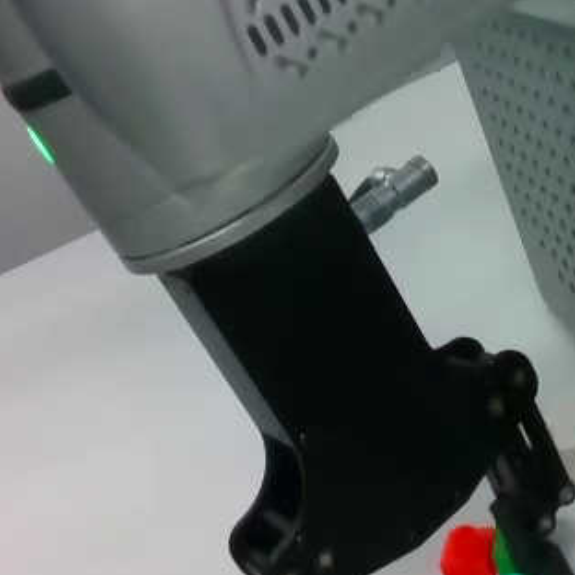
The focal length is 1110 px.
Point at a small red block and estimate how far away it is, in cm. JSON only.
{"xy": [467, 561], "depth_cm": 34.1}
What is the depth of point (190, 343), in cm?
53.8
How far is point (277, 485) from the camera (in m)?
0.258
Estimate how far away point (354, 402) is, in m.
0.242
